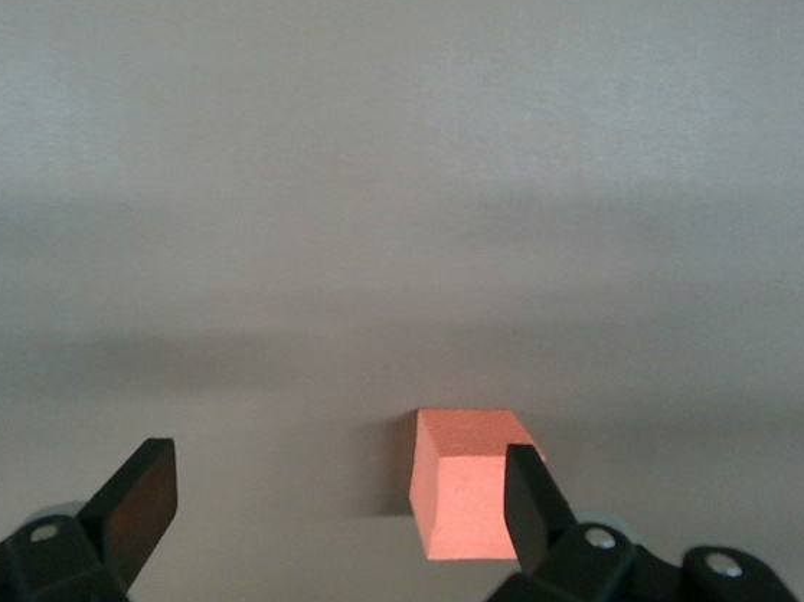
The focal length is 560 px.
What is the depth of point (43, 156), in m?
0.302
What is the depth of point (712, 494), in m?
0.378
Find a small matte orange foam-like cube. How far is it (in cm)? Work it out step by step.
Pixel: (460, 455)
Endpoints: (463, 558), (477, 409)
Apparent span = sqrt((477 - 463)^2 + (558 - 409)^2) = 150 px
Physical span: about 8.3 cm
Depth = focal length * physical span / apparent span = 560 * 8.3 / 150 = 31.0 cm
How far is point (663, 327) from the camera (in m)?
0.352
